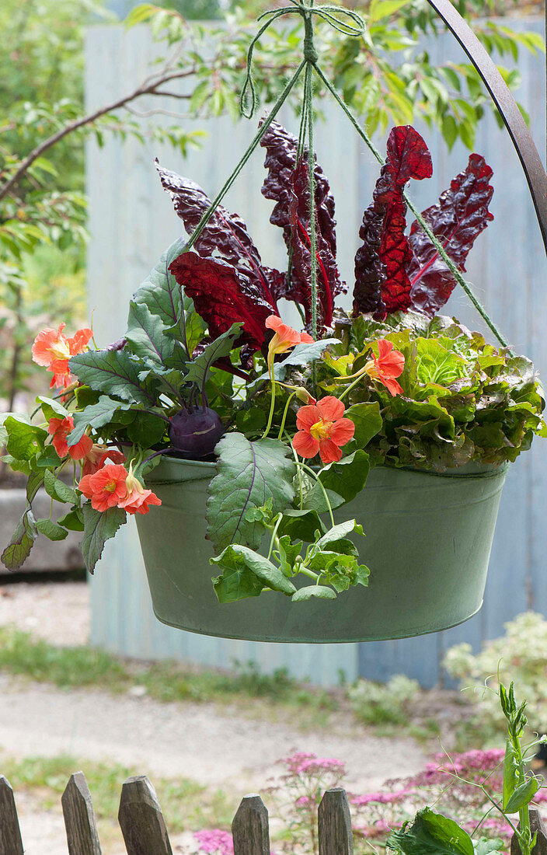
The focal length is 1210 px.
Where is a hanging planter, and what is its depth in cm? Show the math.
Location: (391, 549)
Edges: (147, 570), (490, 547)
Span in pixels = sqrt((490 - 147)**2 + (570 - 547)**2) = 344 px
Actual span ~ 34.0 cm
Distance from the camera = focal length * actual span / span in pixels = 1210 * 34.0 / 344 = 119.6 cm
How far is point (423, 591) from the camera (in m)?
1.212
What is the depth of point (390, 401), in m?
1.185
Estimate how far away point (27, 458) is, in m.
1.246
